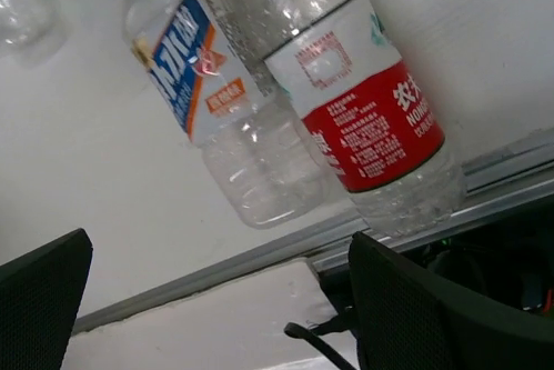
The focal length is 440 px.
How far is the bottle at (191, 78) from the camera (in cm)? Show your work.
Physical size ≈ 5.6 cm
Edges: (163, 97), (245, 44)
Apparent size = √((245 − 163)² + (97 − 44)²) = 98 px
Depth = focal length × physical size / apparent size = 440 × 5.6 / 98 = 25.1 cm
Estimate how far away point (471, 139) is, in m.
0.260
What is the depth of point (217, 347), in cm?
43.4
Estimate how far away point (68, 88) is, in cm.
35.8
